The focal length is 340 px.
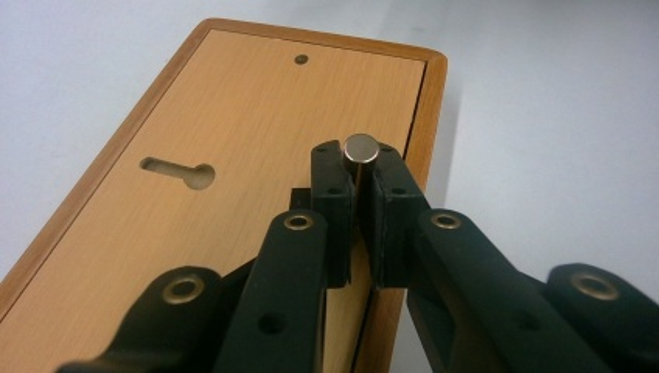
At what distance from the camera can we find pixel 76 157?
0.159 meters

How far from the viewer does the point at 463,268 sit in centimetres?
6.1

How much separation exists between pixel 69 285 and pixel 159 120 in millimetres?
68

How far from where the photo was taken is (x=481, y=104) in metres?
0.159

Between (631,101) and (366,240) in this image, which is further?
(631,101)

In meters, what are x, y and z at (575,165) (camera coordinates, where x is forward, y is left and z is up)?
(0.139, -0.103, 0.009)

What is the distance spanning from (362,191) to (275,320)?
0.051 m

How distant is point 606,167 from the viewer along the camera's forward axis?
0.138 m

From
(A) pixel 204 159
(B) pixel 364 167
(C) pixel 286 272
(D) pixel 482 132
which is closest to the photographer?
(C) pixel 286 272

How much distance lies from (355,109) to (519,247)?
0.263ft

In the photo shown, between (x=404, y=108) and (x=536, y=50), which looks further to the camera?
(x=536, y=50)

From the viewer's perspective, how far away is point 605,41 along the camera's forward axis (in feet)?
0.573

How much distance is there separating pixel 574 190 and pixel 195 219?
145 millimetres

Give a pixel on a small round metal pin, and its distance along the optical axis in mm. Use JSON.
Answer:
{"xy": [361, 148], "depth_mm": 93}

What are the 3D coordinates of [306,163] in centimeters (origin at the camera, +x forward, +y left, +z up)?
(11.5, 0.8, 0.8)

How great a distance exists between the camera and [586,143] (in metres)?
0.144

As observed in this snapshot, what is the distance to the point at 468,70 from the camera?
6.72 inches

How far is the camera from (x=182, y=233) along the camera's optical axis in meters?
0.114
